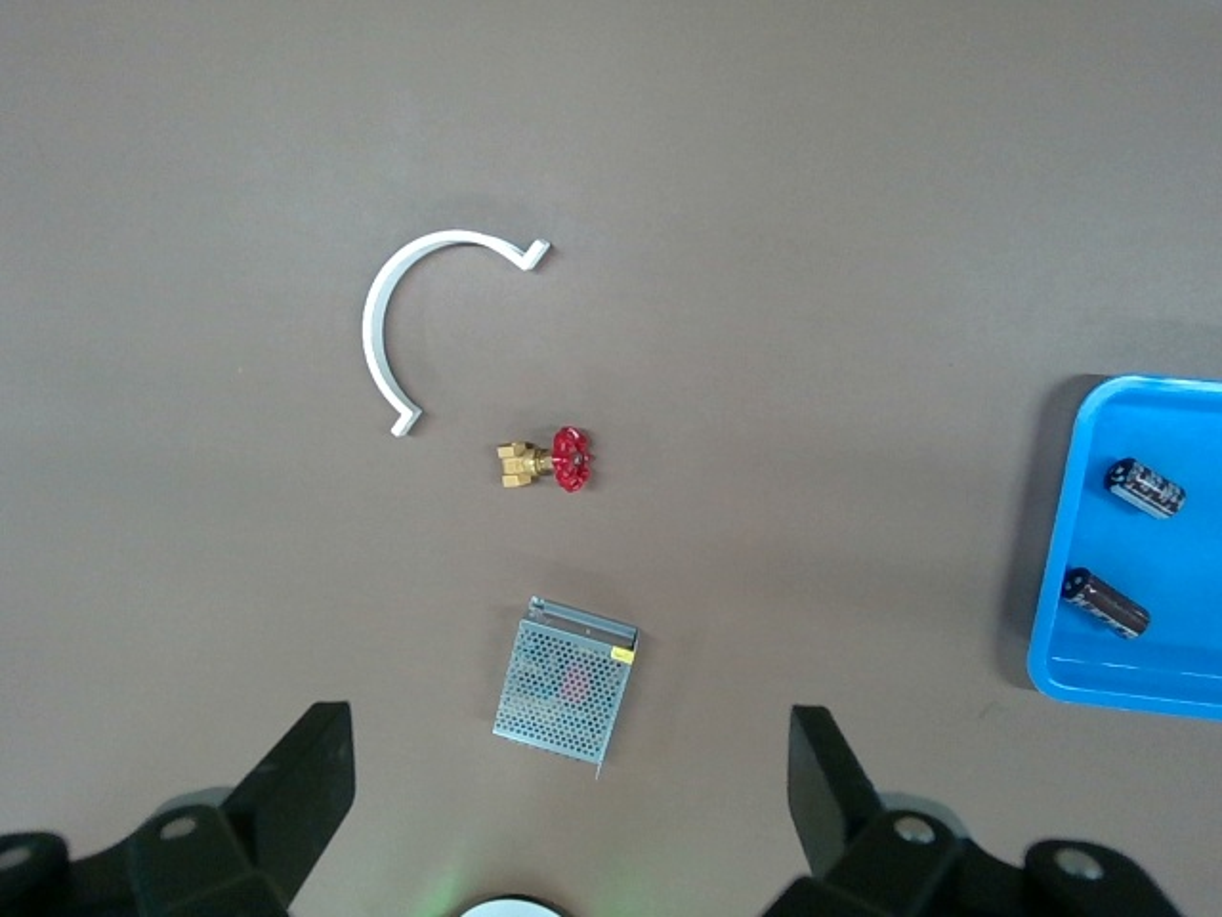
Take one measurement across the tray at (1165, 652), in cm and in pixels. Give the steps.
Real size ≈ 26.7 cm
Edges: (1123, 377), (1123, 709)
Size in pixels = 709 − 377 = 332 px
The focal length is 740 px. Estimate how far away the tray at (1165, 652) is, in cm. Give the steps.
Distance from the camera = focal length × real size ÷ size in pixels = 740 × 26.7 ÷ 332 = 59.5 cm
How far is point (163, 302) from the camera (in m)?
0.636
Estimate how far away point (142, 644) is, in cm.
69.5
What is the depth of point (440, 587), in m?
0.657
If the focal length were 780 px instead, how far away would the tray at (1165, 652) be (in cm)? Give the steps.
Distance from the camera = focal length × real size ÷ size in pixels = 780 × 26.7 ÷ 332 = 62.7 cm
